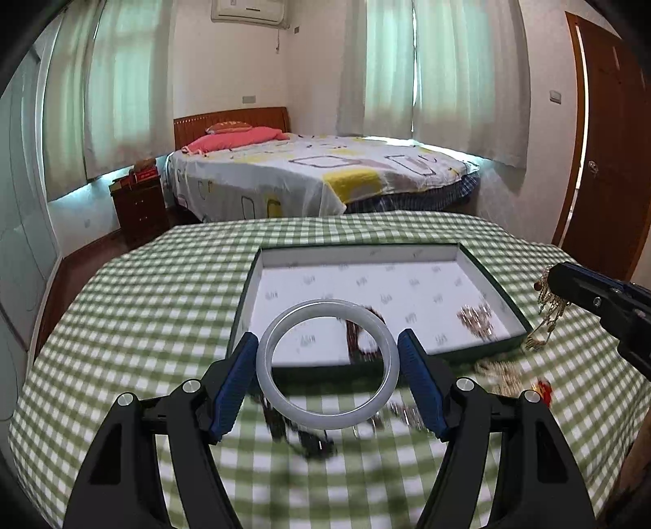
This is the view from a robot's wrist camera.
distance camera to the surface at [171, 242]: 51.7 cm
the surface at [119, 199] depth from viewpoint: 139.3 cm
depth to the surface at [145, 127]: 149.4 cm
